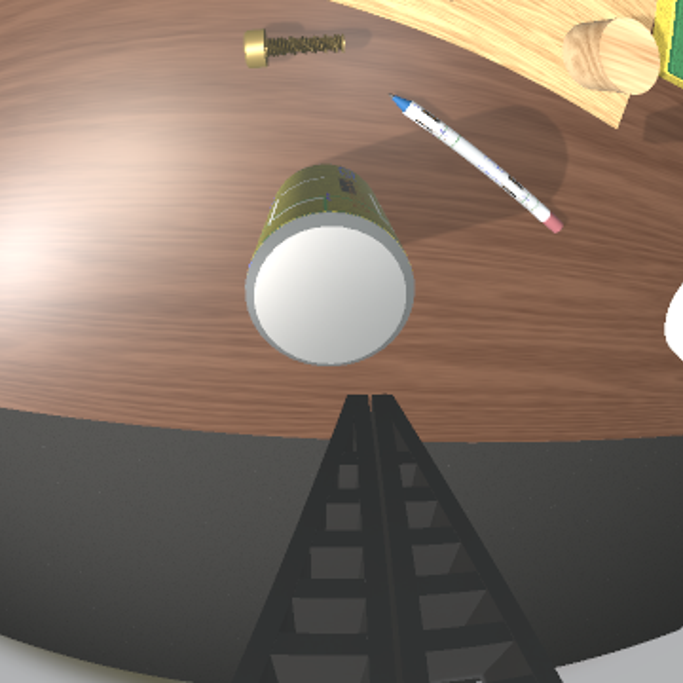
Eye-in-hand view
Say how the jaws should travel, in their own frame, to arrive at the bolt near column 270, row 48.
left 0.040 meters, up 0.095 meters and forward 0.182 meters

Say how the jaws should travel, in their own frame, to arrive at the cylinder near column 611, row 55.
right 0.145 meters, up 0.110 meters and forward 0.155 meters

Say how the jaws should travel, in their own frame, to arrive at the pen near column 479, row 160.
right 0.082 meters, up 0.034 meters and forward 0.189 meters

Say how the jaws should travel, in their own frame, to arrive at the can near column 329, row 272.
left 0.009 meters, up 0.006 meters and forward 0.075 meters

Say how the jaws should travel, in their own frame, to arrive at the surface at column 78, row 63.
left 0.163 meters, up 0.102 meters and forward 0.196 meters

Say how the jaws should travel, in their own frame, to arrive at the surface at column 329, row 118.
left 0.008 meters, up 0.053 meters and forward 0.198 meters

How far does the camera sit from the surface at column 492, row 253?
approx. 0.287 meters

